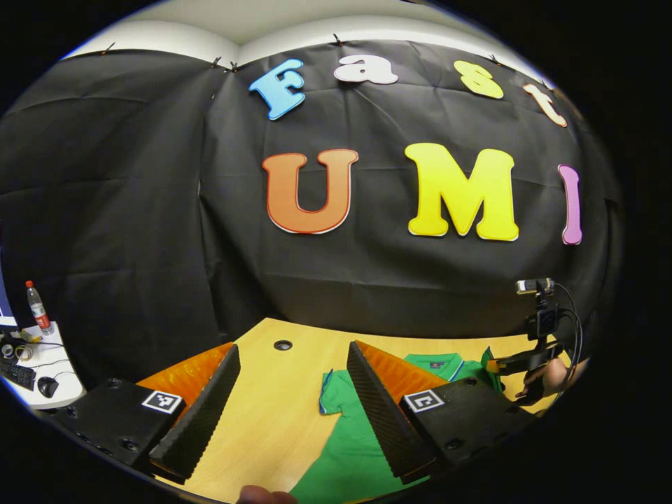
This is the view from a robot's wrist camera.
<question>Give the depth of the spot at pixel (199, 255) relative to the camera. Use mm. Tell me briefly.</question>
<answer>About 645 millimetres.</answer>
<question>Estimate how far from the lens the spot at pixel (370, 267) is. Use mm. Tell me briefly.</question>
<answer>It's about 611 millimetres away.</answer>
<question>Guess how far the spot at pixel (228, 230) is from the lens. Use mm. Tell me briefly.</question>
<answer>Somewhere near 658 millimetres.</answer>
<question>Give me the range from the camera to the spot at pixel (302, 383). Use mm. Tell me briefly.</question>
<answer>It's roughly 385 millimetres from the lens.</answer>
